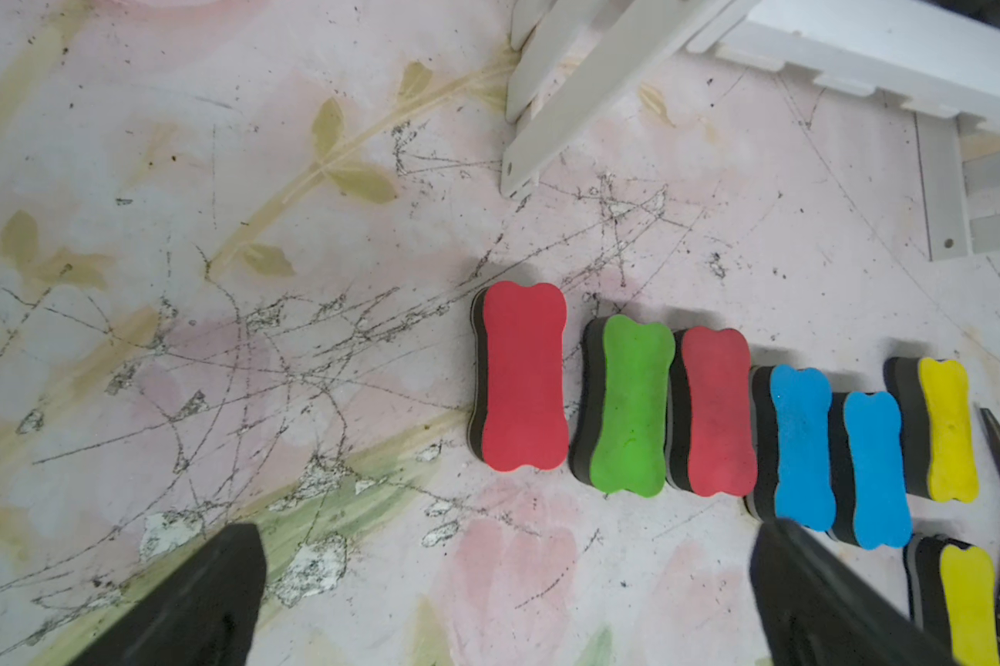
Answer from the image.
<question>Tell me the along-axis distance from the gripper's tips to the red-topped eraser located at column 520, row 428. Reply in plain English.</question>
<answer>0.096 meters from the fingertips.</answer>
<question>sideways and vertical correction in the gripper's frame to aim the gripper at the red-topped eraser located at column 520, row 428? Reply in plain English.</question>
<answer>Move 0.005 meters to the right and 0.065 meters down.</answer>
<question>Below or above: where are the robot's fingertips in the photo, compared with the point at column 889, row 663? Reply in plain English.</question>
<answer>In the photo, the robot's fingertips are above the point at column 889, row 663.</answer>
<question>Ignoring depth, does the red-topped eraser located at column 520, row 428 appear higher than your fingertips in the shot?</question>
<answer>Yes.</answer>
